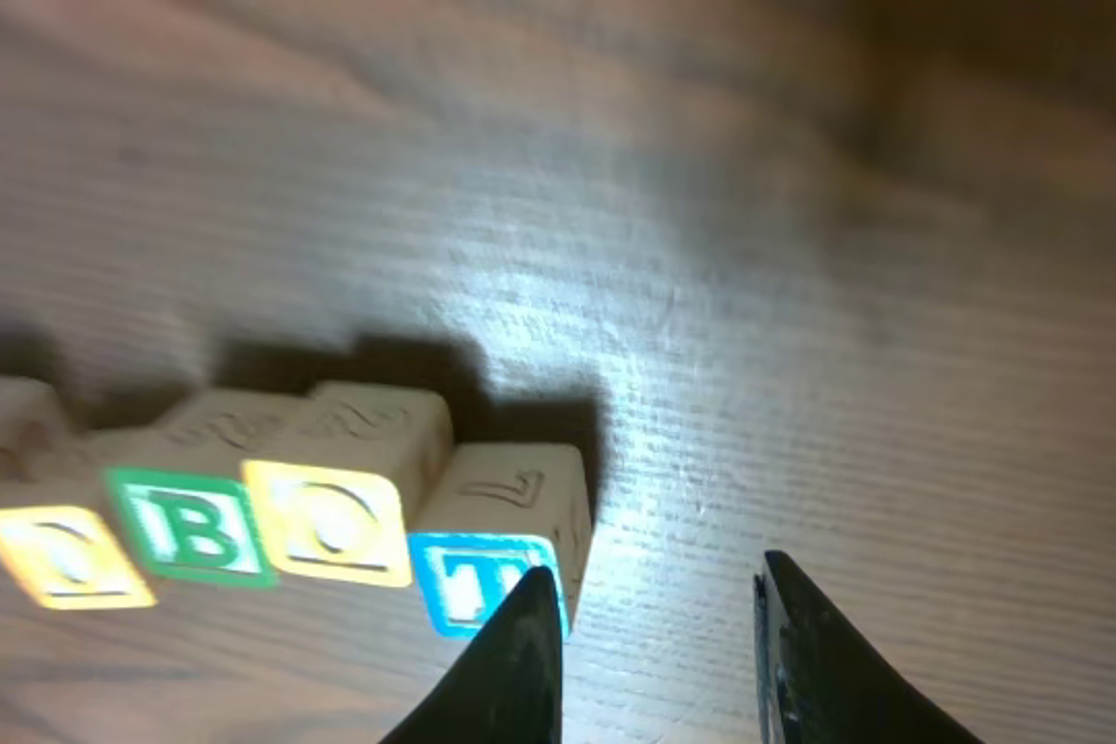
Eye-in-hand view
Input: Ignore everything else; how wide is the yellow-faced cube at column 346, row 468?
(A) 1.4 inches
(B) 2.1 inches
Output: A
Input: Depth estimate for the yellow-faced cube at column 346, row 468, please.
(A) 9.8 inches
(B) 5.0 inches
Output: B
